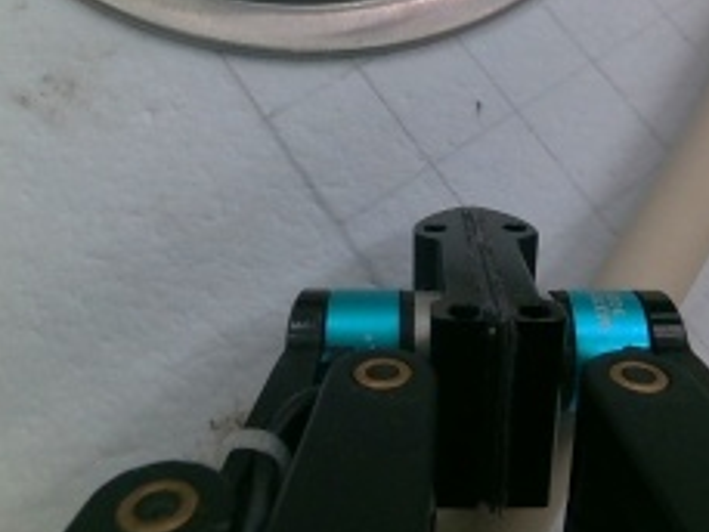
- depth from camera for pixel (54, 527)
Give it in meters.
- 0.103 m.
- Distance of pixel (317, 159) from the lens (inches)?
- 4.7 in.
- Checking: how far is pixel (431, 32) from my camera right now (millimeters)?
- 125 mm.
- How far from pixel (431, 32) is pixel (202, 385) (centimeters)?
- 7.6 cm.
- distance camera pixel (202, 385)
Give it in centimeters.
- 10.9 cm.
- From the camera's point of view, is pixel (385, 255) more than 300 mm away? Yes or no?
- No.
